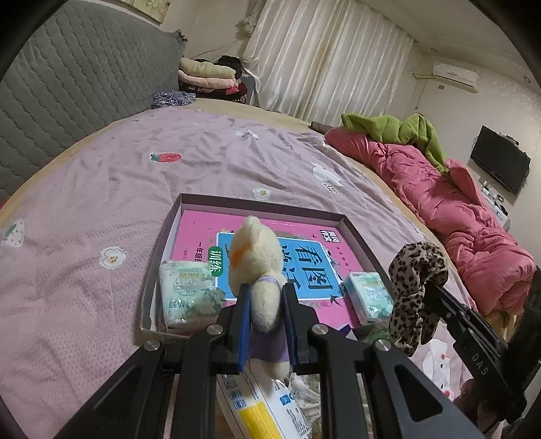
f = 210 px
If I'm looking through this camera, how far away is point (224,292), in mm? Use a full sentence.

Looking through the camera, point (224,292) is about 222 mm away.

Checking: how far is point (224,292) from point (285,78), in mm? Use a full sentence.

Measured in 3D, the distance from point (224,292) to point (285,78) is 2802 mm.

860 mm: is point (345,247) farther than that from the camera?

no

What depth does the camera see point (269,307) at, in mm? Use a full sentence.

From the lens, point (269,307) is about 102 mm away.

